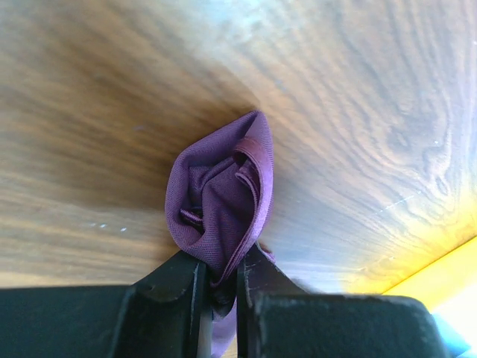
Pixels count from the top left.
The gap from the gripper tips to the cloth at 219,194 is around 0.038 metres.
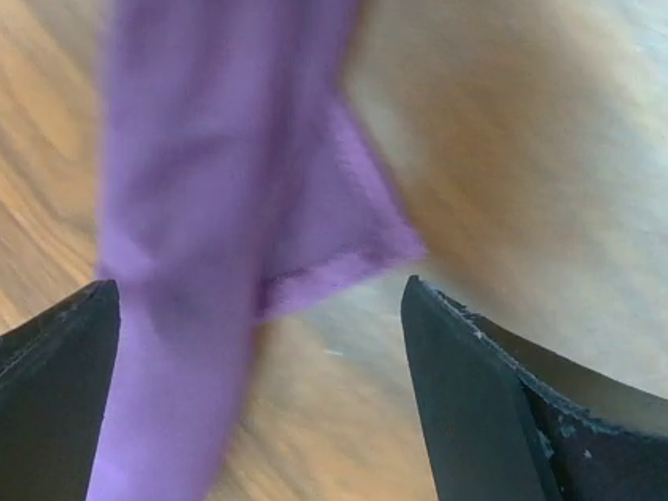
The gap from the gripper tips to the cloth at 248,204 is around 0.031 metres.
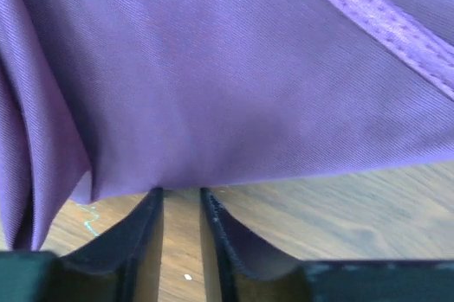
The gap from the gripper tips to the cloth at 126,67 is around 0.063 metres.
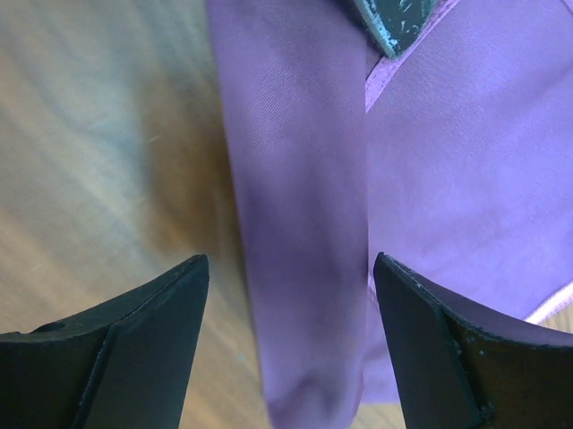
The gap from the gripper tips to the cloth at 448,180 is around 0.087 metres.
